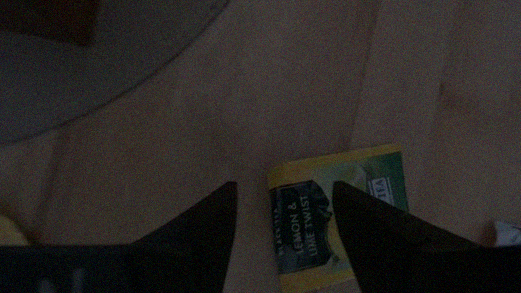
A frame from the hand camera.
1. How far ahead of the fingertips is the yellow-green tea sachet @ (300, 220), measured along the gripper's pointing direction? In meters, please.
0.015 meters
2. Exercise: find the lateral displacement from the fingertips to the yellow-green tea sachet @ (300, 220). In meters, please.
0.008 meters right
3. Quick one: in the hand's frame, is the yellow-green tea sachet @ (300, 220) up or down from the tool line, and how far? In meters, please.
0.023 meters down
